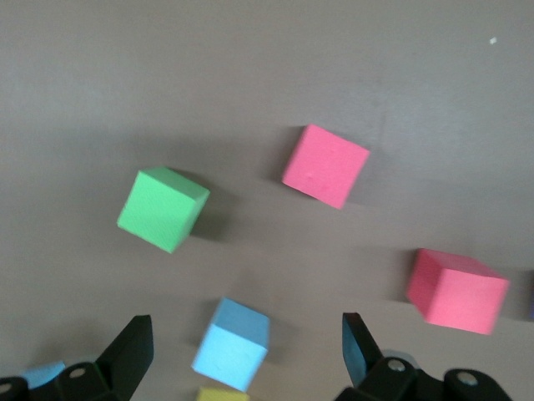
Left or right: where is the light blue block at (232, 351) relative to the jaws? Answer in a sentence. In this image, the light blue block at (232, 351) sits on the gripper's left.
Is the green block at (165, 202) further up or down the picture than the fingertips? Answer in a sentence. In the picture, the green block at (165, 202) appears further up.
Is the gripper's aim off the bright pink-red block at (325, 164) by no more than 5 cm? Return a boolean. false
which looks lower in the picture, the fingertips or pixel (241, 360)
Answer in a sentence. In the picture, pixel (241, 360) appears lower than the fingertips.
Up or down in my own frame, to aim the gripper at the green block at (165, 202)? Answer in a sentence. In the gripper's frame, the vertical direction toward the green block at (165, 202) is up.
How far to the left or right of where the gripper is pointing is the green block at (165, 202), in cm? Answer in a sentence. Compared with the fingertips, the green block at (165, 202) sits off to the side by 8.6 cm to the left.
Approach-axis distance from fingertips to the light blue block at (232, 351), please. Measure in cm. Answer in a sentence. Moving straight along its axis, the tool tip reaches the level of the light blue block at (232, 351) after 16.1 cm.
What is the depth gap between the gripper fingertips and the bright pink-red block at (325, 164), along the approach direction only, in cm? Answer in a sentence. Projected onto the approach axis, the distance from the fingertips to the bright pink-red block at (325, 164) comes to 14.0 cm.
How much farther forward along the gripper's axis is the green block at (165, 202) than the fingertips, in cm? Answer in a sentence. The axial distance from the jaws to the green block at (165, 202) is 15.0 cm.
